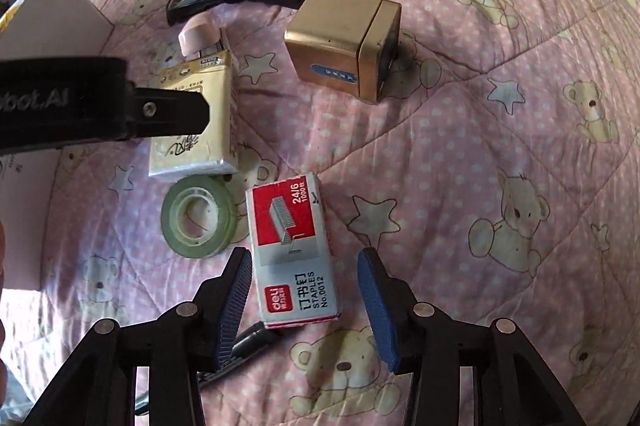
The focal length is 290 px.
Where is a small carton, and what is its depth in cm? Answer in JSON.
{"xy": [296, 286], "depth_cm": 12.7}
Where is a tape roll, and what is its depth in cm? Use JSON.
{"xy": [210, 189], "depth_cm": 15.9}
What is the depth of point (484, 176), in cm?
13.6
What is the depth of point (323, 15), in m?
0.134
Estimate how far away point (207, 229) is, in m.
0.163
